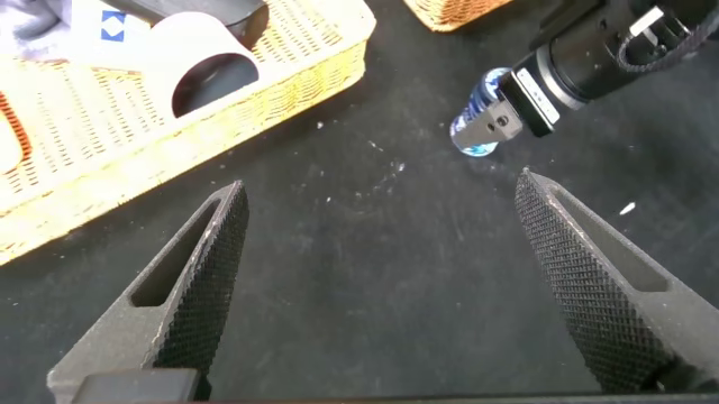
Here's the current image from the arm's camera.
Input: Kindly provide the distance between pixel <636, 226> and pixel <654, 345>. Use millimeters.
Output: 370mm
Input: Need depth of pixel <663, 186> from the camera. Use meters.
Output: 0.374m
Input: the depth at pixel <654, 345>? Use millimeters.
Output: 65mm
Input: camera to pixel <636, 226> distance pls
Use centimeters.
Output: 35.7cm
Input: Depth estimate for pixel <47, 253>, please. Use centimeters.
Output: 30.3cm
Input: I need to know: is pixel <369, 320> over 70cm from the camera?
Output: no
